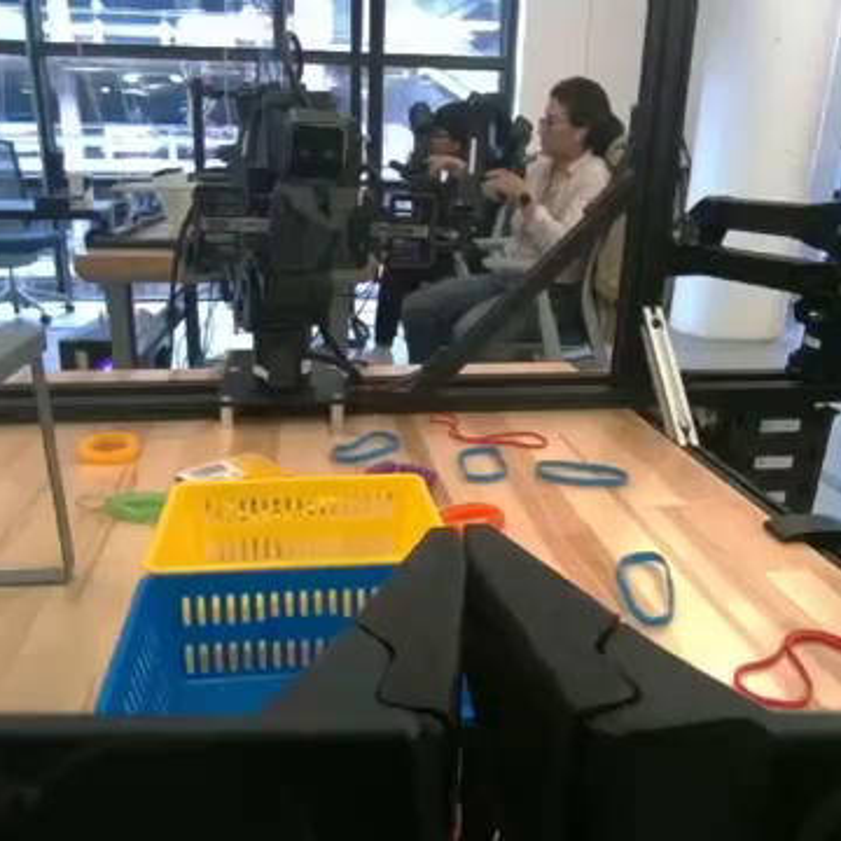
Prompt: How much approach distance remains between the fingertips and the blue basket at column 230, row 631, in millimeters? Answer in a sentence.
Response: In the pointing direction, the distance still to close between the jaws and the blue basket at column 230, row 631 is 224 millimeters.

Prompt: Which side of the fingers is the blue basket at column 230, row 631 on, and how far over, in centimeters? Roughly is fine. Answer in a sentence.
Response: The lateral move that lines the hand up with the blue basket at column 230, row 631 is 9 centimeters to the left.

